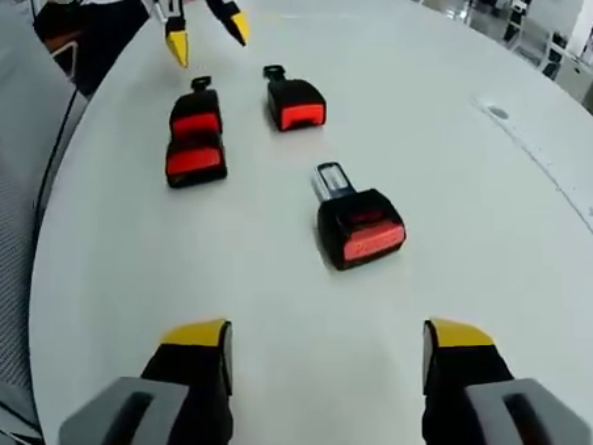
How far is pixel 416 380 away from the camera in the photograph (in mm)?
139

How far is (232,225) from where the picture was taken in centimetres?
20.3

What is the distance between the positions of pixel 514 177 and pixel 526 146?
10.9 cm

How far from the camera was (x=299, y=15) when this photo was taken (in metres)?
0.550

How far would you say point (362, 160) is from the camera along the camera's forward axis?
24.9 centimetres

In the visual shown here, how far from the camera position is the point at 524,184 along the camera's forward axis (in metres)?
0.245

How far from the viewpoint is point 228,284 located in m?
0.176

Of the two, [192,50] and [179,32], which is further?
[192,50]

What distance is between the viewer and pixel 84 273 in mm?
170

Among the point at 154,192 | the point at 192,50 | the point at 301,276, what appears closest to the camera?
the point at 301,276

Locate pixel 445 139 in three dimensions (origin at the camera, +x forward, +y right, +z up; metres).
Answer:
(0.280, 0.172, 0.095)

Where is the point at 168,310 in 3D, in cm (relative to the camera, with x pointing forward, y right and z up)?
(16.3, -8.4, -5.8)

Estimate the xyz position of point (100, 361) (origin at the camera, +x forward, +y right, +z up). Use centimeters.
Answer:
(13.5, -13.3, -9.5)

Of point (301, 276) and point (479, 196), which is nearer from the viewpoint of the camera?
point (301, 276)

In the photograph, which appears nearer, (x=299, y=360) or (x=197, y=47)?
(x=299, y=360)

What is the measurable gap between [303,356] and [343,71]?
14.77 inches

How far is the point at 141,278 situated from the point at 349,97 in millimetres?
300

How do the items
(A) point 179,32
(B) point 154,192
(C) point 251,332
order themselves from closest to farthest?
(C) point 251,332 < (B) point 154,192 < (A) point 179,32

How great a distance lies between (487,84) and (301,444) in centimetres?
62.9

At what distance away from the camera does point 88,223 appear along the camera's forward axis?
19.7 cm

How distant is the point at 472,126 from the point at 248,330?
1.180ft

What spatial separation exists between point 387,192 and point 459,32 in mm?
908

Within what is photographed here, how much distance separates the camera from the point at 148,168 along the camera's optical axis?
0.237 meters
